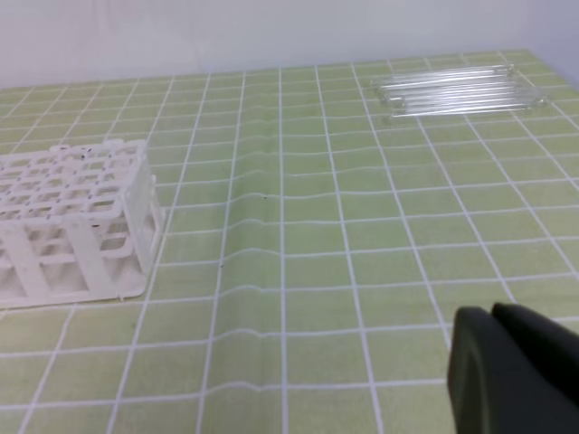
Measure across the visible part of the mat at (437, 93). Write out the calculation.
Real span ~ 17.3 cm
Endpoints: (380, 99), (533, 84)
Span in the image = sqrt((533 - 380)**2 + (99 - 84)**2) = 154 px
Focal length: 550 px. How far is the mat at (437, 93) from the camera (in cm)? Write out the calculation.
Distance = focal length * real span / span in the image = 550 * 17.3 / 154 = 61.8 cm
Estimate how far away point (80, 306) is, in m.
0.37
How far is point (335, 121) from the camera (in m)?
0.58
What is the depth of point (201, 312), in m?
0.35
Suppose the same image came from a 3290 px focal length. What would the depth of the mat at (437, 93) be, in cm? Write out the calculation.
Distance = focal length * real span / span in the image = 3290 * 17.3 / 154 = 369.6 cm
